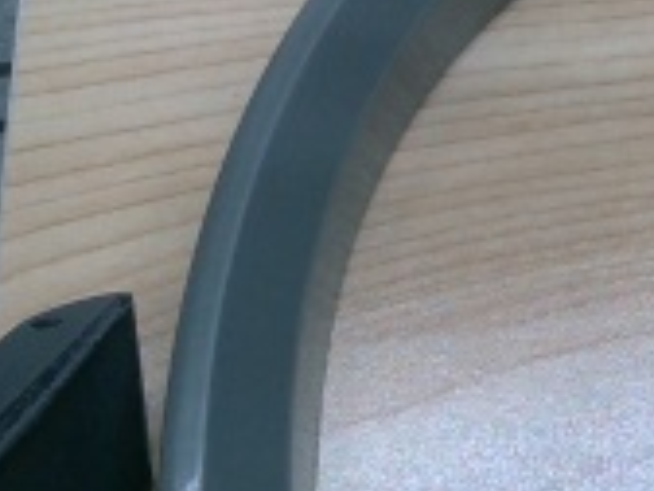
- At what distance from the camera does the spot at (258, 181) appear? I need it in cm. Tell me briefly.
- Looks like 9.2cm.
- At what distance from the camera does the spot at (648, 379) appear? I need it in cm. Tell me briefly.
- Looks like 10.4cm.
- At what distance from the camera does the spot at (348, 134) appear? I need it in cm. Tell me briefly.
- Looks like 9.8cm.
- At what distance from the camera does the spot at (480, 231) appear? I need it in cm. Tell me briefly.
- Looks like 11.8cm.
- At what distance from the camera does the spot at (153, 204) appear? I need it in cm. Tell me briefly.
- Looks like 12.5cm.
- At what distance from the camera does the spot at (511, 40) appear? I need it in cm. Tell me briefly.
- Looks like 13.6cm.
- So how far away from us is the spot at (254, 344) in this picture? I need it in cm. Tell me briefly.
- Roughly 8.5cm.
